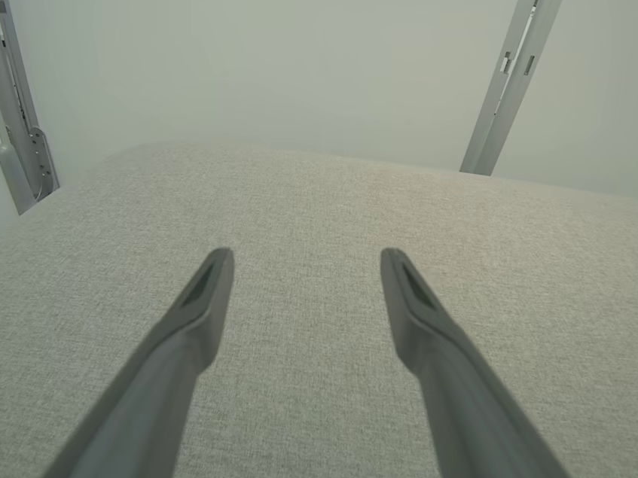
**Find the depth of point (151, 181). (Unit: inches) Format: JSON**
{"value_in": 15.4}

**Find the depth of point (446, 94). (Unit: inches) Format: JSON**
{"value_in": 29.5}

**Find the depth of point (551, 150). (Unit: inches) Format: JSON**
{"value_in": 31.9}

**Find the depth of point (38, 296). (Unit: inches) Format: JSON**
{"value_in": 9.3}

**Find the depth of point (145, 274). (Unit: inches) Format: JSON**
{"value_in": 10.4}

